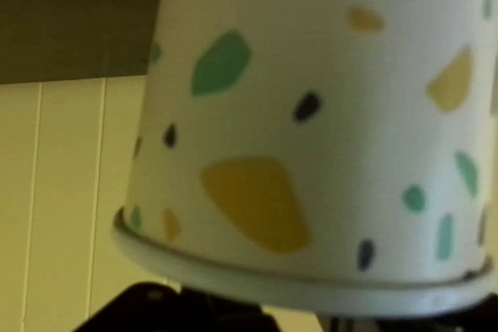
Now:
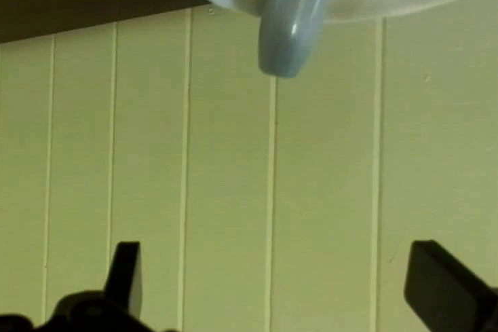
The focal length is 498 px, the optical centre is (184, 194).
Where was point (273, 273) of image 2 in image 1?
out of view
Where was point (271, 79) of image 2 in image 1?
hidden
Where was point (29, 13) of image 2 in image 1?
[14, 65]
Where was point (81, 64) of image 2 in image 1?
[69, 112]
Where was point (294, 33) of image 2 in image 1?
moved
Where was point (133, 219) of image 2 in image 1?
[114, 282]
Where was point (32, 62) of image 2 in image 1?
[20, 105]
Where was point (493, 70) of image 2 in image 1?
[497, 175]
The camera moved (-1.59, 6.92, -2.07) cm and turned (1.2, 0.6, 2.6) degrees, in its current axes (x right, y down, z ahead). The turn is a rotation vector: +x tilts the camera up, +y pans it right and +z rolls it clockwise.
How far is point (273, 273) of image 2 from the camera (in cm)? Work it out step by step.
Match in image 1: out of view, so can't triangulate
Depth ≈ 40.5 cm
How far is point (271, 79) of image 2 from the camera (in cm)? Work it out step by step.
Match in image 1: hidden, so can't triangulate
Depth ≈ 40.8 cm
